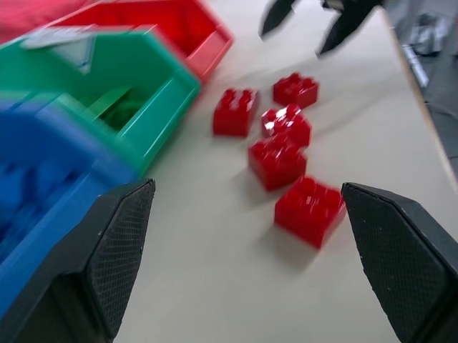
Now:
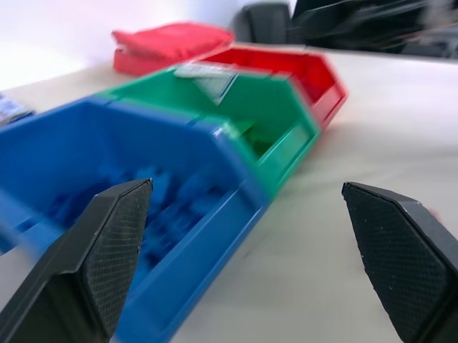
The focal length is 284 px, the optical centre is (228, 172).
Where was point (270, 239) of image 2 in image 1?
[162, 209]
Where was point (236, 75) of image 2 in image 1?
[94, 36]
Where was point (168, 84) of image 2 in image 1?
[18, 60]
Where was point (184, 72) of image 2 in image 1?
[35, 42]
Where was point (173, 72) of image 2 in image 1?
[19, 44]
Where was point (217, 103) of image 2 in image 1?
[83, 72]
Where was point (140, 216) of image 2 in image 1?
on the gripper
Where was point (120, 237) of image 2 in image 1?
on the gripper
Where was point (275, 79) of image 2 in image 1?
[137, 34]
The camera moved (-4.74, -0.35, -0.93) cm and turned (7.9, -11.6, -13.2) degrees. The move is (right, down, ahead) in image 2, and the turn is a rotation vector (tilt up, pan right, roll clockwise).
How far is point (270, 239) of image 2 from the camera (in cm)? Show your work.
Same point in image 1: (162, 209)
Lens distortion: small
Without the rotation = (162, 209) rotated by (-7.9, 11.6, 13.2) degrees = (208, 238)
Parallax in x = 208 - 270 = -62 px
Pixels from centre = 208 - 228 = -20 px
Depth = (focal length * move right - pixels from centre * move ahead) / parallax = (284 * (-4.74) - (-20) * (-0.93)) / (-62) = (-1346.16 - 18.6) / (-62) = -1364.76 / (-62) = 22.0 cm
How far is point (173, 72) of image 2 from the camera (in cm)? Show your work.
Same point in image 1: (19, 44)
Lens distortion: small
Without the rotation = (19, 44) rotated by (-7.9, 11.6, 13.2) degrees = (129, 68)
Parallax in x = 129 - 173 = -44 px
Pixels from centre = 129 - 228 = -99 px
Depth = (focal length * move right - pixels from centre * move ahead) / parallax = (284 * (-4.74) - (-99) * (-0.93)) / (-44) = (-1346.16 - 92.07) / (-44) = -1438.23 / (-44) = 32.7 cm
